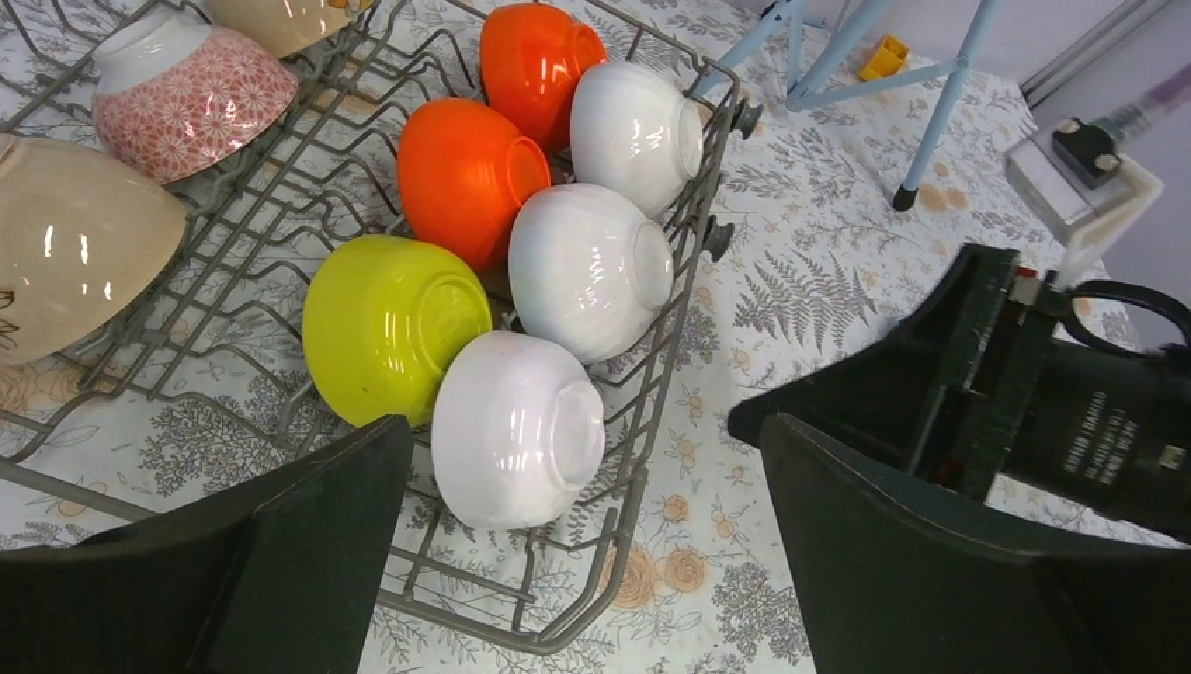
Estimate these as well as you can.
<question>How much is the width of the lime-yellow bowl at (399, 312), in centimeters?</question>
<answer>7.9</answer>
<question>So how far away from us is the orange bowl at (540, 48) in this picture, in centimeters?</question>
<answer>41.0</answer>
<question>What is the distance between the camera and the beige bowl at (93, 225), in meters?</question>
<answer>0.274</answer>
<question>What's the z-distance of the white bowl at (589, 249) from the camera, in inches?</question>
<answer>13.5</answer>
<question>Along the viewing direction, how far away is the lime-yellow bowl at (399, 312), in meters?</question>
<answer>0.298</answer>
